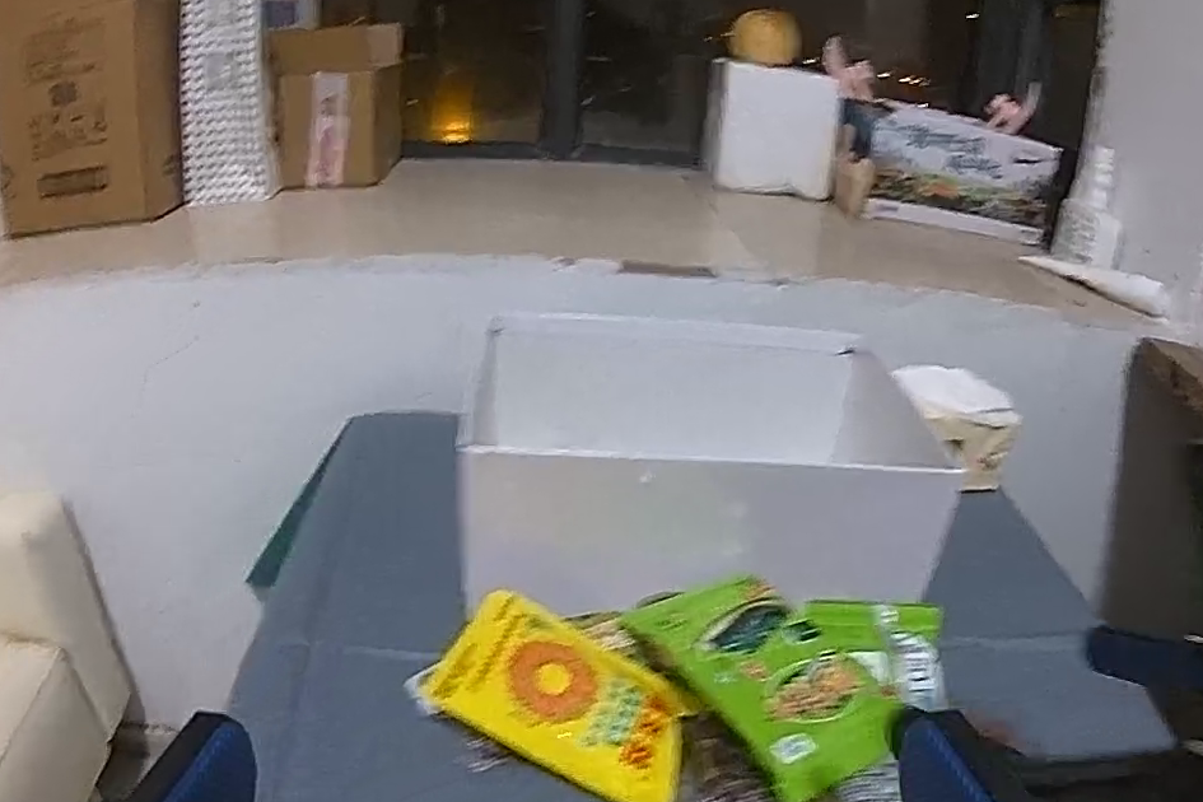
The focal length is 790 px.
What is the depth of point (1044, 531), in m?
0.874
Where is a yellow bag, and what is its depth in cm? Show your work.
Position in the image: (517, 675)
Opposite edges: (456, 640), (679, 761)
Size in pixels = sqrt((679 - 456)^2 + (761 - 640)^2) = 254 px
Actual size ≈ 12.7 cm
Distance = focal length * actual size / size in pixels = 790 * 12.7 / 254 = 39.5 cm
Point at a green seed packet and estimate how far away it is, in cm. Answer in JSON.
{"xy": [806, 686], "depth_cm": 34.8}
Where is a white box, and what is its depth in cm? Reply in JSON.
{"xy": [772, 122], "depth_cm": 94.9}
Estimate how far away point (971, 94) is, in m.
1.086
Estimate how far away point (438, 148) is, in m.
1.114
